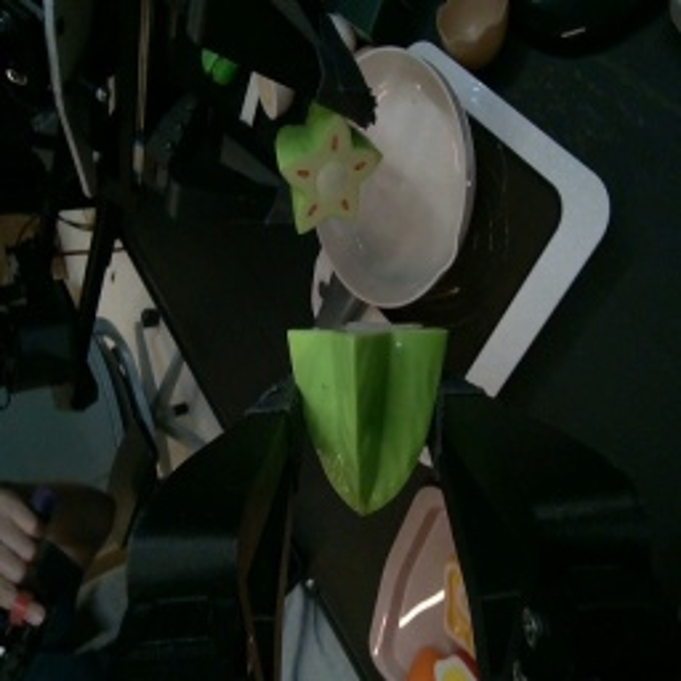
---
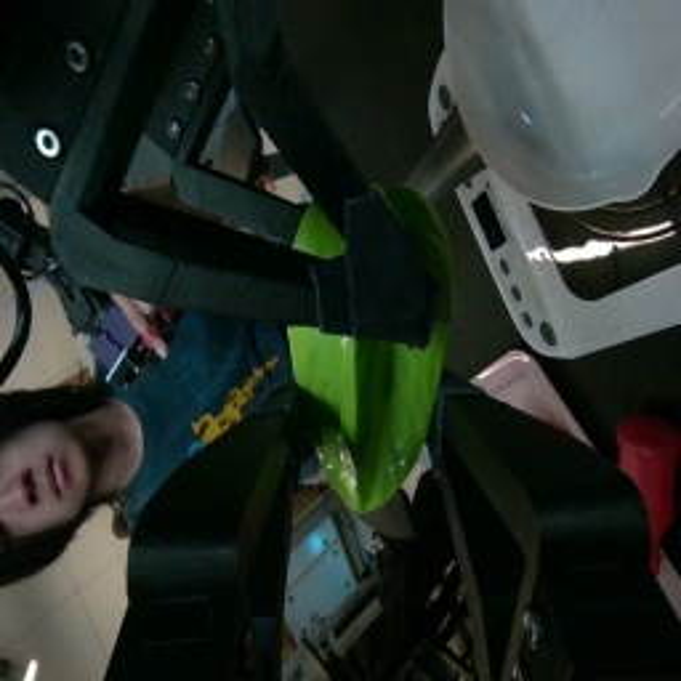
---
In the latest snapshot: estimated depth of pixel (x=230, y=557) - 71 millimetres
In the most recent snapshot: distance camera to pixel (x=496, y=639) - 99 millimetres
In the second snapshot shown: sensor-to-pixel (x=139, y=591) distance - 71 millimetres
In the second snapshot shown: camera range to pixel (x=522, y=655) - 80 millimetres
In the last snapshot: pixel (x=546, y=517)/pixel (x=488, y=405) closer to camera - Pixel (x=546, y=517)
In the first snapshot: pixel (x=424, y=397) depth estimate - 112 millimetres
